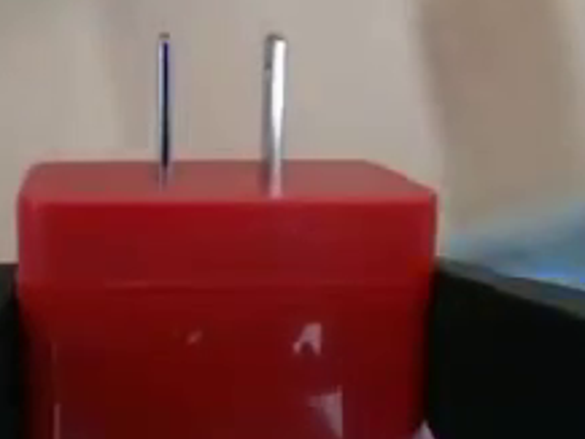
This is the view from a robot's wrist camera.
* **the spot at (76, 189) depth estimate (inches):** 3.7
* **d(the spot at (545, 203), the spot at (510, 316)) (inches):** 7.9
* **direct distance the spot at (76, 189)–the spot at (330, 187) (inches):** 1.1
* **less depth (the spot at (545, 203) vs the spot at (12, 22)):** spot at (12, 22)
